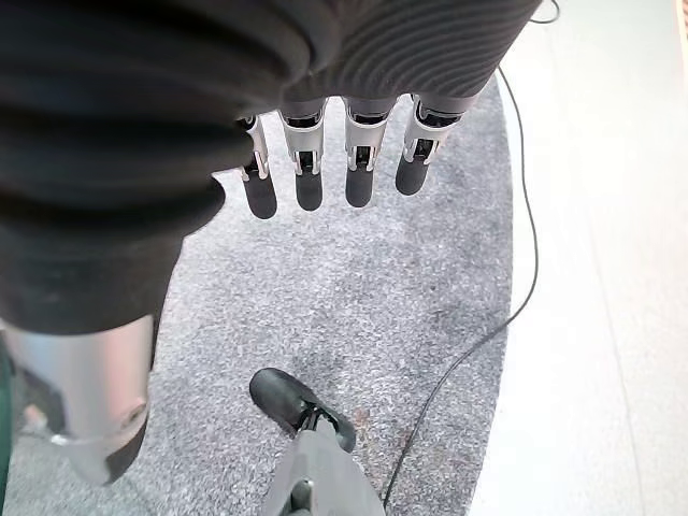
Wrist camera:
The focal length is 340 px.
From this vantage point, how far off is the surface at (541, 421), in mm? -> Its depth is about 588 mm.
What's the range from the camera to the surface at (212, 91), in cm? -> Close to 6.1 cm.
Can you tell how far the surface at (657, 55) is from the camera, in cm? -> It's 94.5 cm away.
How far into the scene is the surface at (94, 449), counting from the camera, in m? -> I'd estimate 0.064 m.
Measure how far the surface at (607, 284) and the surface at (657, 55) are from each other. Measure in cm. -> That's roughly 79.2 cm.
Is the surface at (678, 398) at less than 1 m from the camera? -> Yes
